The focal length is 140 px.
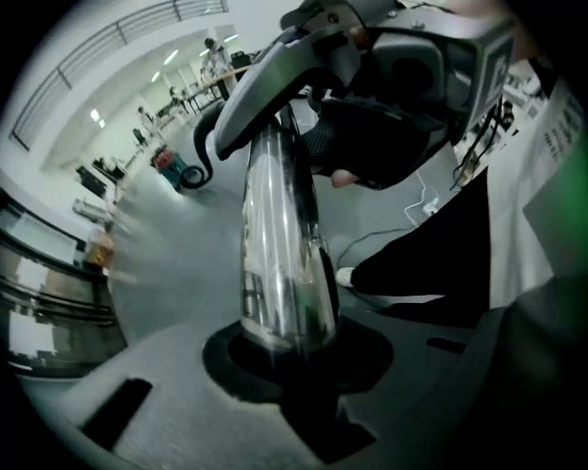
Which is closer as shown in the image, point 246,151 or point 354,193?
point 354,193

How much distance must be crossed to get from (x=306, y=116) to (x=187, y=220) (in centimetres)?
195.3

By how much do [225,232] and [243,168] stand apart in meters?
0.698

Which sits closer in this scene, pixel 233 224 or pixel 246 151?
pixel 233 224

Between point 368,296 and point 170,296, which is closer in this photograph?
point 368,296

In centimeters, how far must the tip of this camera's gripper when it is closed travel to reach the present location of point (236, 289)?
90.6

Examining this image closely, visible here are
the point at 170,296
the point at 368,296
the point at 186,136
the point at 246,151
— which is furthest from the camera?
the point at 186,136

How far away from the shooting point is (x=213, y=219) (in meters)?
1.111

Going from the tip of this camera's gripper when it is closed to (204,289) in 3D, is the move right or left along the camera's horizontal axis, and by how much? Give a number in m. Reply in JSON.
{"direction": "left", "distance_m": 0.677}

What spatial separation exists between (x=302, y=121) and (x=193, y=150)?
1.750 meters

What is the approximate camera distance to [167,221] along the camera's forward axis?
1238 mm

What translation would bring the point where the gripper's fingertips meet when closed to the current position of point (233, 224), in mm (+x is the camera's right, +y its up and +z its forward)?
(-488, 128, 945)

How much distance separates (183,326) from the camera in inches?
31.58

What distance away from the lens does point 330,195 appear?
101.3 cm

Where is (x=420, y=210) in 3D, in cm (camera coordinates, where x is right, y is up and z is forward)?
(97.3, 17.9, 84.6)

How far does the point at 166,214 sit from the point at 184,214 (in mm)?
361

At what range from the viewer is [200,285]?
35.71 inches

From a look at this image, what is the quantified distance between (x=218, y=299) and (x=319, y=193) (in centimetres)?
107.7

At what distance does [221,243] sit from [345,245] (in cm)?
90.6

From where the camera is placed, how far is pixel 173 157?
112.9cm

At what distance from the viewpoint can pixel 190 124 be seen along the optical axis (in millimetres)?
2492

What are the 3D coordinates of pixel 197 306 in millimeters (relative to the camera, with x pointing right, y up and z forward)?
(-730, -547, 852)

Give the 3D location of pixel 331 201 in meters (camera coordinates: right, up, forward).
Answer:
(0.274, 0.239, 0.991)

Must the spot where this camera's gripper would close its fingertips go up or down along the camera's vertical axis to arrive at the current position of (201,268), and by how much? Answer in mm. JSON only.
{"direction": "down", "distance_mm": 220}

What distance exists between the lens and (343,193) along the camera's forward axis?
1.001 metres

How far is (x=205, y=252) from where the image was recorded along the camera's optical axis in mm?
1004

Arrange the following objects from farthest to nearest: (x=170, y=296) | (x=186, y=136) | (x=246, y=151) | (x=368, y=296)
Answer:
(x=186, y=136)
(x=246, y=151)
(x=170, y=296)
(x=368, y=296)
